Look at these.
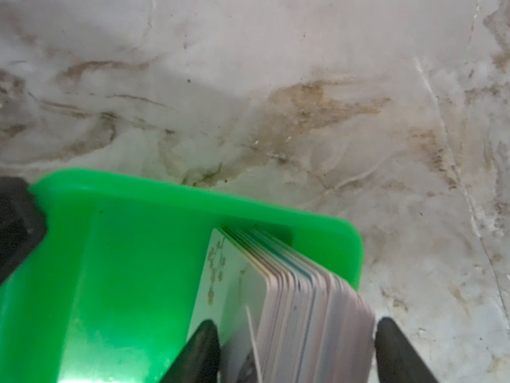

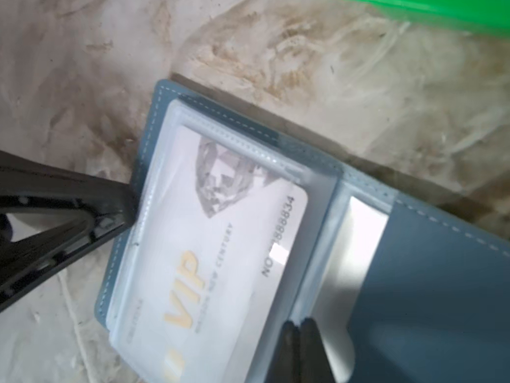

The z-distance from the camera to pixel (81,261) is 18cm.
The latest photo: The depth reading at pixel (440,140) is 9cm.
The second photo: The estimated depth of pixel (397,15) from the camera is 9cm.
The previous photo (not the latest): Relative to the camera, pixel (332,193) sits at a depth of 15cm.
